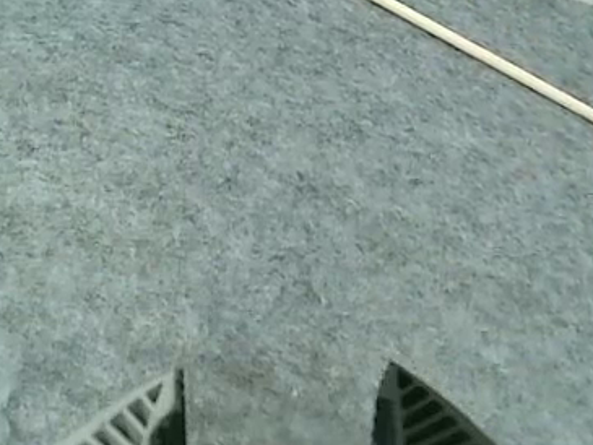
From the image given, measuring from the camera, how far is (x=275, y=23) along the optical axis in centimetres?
34.1

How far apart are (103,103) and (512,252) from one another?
168mm

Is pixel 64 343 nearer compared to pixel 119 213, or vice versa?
pixel 64 343

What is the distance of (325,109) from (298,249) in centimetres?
8.0

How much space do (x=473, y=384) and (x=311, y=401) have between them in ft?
0.200

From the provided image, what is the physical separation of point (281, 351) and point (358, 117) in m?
0.127

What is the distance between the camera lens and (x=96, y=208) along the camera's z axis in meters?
0.238

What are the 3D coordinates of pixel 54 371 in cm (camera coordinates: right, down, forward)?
(-6.7, 4.1, 19.7)

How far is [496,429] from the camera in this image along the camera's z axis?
0.239m

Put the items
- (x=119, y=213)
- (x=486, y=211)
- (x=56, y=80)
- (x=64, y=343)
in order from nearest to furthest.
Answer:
(x=64, y=343)
(x=119, y=213)
(x=56, y=80)
(x=486, y=211)

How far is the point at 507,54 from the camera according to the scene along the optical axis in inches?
15.49

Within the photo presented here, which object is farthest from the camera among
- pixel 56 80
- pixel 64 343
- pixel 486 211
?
pixel 486 211

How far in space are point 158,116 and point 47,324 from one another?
10.1 cm

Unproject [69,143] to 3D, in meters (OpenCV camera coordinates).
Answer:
(-0.079, -0.027, 0.252)

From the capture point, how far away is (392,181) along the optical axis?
29.9 centimetres

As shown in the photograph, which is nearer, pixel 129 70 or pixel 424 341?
pixel 424 341

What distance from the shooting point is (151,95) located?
0.283 m

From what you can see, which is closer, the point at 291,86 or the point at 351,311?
the point at 351,311

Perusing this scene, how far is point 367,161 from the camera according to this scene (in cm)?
30.2

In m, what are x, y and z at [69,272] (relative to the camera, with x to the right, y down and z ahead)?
(-0.069, 0.015, 0.219)

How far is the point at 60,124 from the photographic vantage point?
0.257 m

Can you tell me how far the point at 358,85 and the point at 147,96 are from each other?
9.9 centimetres

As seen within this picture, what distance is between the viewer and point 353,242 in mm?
270
